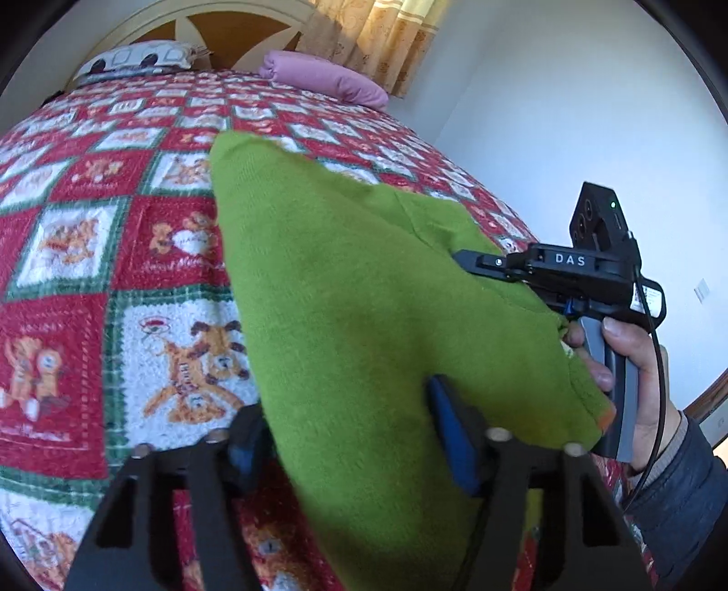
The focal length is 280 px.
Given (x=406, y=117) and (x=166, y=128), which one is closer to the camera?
(x=166, y=128)

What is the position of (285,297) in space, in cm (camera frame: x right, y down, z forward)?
(-2.5, -0.5, 9.8)

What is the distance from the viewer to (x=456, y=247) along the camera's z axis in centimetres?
22.2

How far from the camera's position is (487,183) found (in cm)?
155.2

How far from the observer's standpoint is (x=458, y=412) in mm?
85

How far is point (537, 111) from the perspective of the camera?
3.643ft

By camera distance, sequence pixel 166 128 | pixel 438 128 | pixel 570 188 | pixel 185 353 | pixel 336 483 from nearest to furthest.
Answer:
pixel 336 483
pixel 185 353
pixel 166 128
pixel 570 188
pixel 438 128

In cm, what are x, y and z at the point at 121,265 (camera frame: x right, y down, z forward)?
(-13.4, -2.6, 11.7)

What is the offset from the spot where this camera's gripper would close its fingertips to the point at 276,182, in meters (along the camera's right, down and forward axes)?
(-0.041, -0.102, 0.002)

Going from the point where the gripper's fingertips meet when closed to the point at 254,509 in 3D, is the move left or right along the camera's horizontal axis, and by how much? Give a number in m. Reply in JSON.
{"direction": "left", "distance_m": 0.036}

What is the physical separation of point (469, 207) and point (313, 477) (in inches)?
19.18

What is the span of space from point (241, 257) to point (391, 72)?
178.9 centimetres

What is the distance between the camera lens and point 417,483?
2.94 inches

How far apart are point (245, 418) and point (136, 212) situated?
0.17 metres

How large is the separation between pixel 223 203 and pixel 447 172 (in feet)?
2.00

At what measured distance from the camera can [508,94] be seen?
48.88 inches

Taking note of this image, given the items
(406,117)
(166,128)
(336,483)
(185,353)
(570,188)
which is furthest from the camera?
(406,117)

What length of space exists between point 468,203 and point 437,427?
0.48 metres

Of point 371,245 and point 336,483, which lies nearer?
point 336,483

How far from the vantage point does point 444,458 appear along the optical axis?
86 millimetres

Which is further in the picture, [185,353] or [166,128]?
[166,128]

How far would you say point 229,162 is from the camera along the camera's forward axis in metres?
0.15

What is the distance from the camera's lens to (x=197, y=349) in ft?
0.37

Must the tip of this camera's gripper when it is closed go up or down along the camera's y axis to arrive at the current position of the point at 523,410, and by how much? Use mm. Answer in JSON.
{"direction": "down", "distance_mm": 19}

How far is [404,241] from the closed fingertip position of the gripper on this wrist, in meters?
0.08

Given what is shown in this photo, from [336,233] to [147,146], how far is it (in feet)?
0.86

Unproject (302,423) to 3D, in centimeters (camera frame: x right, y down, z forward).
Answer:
(-1.6, 3.4, 7.9)
